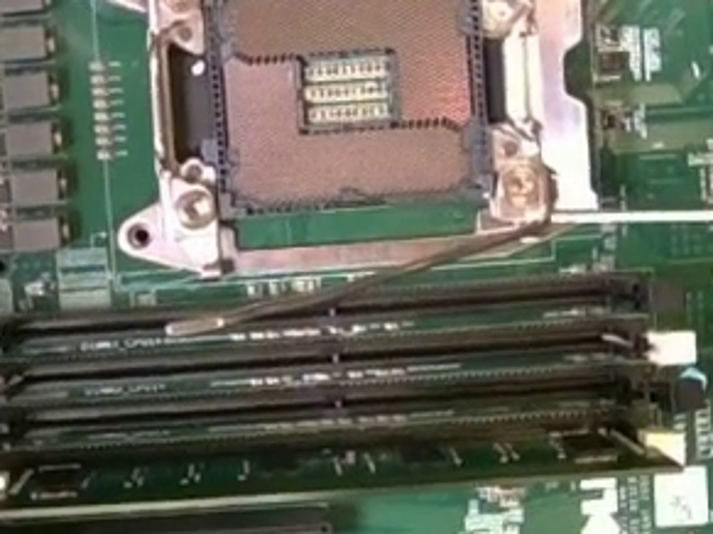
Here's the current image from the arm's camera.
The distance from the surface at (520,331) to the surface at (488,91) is 5.3 cm.
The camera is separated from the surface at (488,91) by 21.6 cm.
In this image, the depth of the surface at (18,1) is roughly 19.5 cm.
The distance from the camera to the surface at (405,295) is 21.6 cm.
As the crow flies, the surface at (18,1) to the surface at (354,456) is 12.0 cm.
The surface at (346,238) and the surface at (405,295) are 1.8 cm apart.
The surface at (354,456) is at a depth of 20.8 cm.
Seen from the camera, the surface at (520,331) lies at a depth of 21.9 cm.
